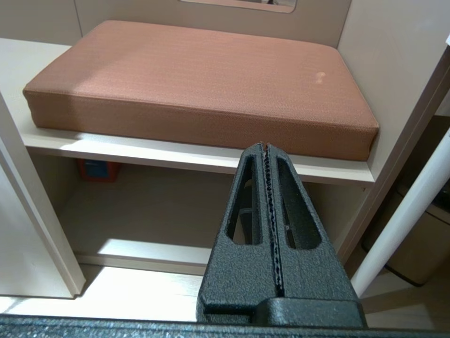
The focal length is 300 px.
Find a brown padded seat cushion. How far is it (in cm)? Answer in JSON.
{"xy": [196, 80], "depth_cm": 62.2}
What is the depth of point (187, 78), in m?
0.62
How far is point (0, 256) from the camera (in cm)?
64.3
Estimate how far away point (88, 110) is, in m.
0.57
